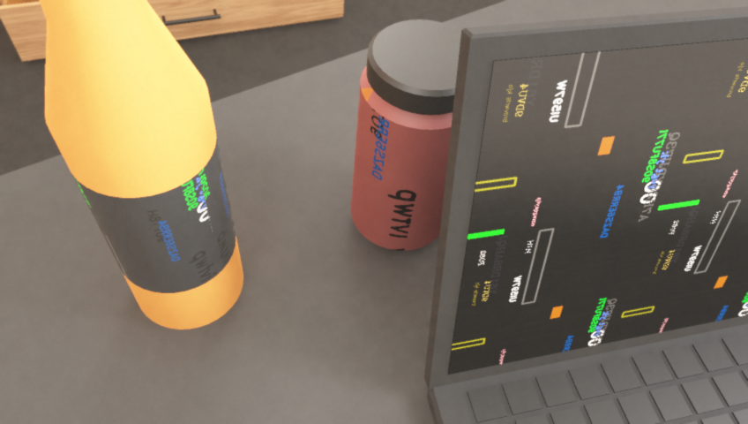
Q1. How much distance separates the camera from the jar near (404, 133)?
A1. 27.4 centimeters.

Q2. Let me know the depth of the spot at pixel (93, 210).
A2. 24.2 centimeters.

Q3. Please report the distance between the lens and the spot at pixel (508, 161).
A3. 21.7 centimeters.

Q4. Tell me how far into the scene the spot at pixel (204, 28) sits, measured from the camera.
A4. 152.4 centimeters.

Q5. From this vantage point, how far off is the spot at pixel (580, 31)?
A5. 19.2 centimeters.

